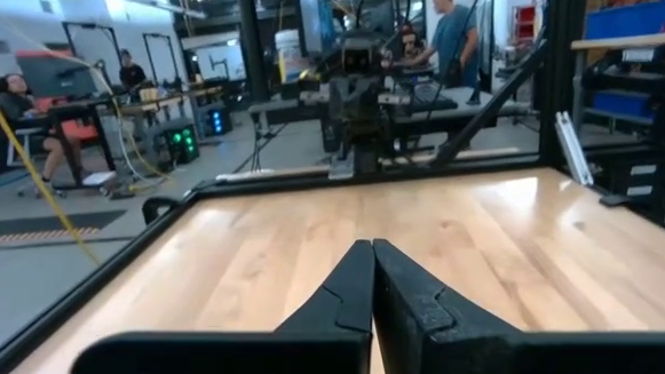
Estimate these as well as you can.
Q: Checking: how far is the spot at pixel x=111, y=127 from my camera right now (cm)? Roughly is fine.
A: It's roughly 409 cm from the lens.
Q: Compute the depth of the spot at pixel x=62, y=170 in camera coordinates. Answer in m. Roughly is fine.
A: 4.22 m from the camera.
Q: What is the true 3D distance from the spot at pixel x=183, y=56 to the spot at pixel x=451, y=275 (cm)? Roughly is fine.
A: Around 517 cm, point to point.
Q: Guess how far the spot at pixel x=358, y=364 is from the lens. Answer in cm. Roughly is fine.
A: Estimated at 3 cm.
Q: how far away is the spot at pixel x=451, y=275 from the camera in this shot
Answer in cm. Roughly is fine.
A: Approximately 41 cm.
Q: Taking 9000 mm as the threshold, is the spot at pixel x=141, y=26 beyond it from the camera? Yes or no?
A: No.
